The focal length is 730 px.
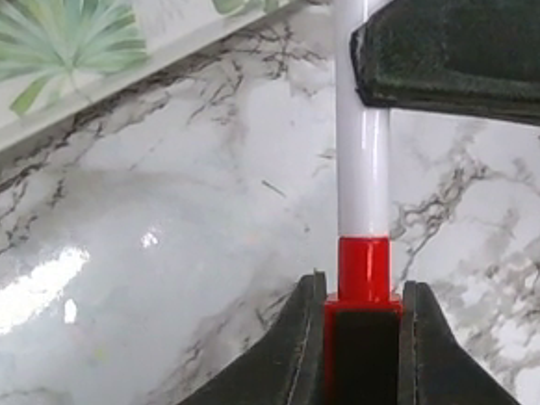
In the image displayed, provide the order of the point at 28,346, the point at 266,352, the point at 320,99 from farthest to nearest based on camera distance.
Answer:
the point at 320,99
the point at 28,346
the point at 266,352

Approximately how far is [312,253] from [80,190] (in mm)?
107

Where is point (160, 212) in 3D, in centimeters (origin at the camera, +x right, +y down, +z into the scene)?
(-4.5, 0.4, 32.0)

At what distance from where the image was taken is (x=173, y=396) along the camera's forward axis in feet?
0.97

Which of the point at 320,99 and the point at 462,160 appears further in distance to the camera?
the point at 462,160

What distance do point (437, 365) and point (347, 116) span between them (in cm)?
4.4

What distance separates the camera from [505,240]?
41.0 cm

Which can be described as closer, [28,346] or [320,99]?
[28,346]

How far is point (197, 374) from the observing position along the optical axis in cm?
30.4

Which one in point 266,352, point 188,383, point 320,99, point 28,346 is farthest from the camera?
point 320,99

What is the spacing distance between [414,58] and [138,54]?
9.17 inches

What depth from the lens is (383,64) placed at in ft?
0.39

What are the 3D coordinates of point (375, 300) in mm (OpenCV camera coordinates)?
(18, 16, 119)

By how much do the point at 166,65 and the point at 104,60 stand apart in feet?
0.09

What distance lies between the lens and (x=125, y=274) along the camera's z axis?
305mm

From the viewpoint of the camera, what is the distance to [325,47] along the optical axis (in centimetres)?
39.5

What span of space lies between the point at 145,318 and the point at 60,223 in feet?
0.16

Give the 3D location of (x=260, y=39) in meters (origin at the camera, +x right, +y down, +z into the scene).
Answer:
(-0.004, -0.082, 0.376)

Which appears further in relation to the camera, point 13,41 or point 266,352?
point 13,41

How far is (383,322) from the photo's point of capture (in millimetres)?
117

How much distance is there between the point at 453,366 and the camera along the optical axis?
9.5 centimetres

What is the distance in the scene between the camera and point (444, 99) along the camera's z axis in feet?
0.39

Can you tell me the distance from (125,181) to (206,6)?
9.9 centimetres
